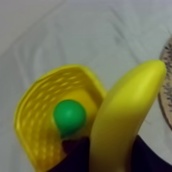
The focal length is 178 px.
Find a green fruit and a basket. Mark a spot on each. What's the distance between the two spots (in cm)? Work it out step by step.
Green fruit: pixel (69, 116), depth ≈ 32.7 cm
Basket: pixel (39, 123), depth ≈ 33.4 cm
Difference across the image ≈ 6.8 cm
Depth difference = 33.4 - 32.7 = 0.7 cm
Straight-line distance = sqrt(difference across the image^2 + depth difference^2) = sqrt(6.8^2 + 0.7^2) = 6.8 cm
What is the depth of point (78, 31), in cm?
42.2
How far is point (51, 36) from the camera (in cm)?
44.2
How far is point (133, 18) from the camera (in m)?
0.392
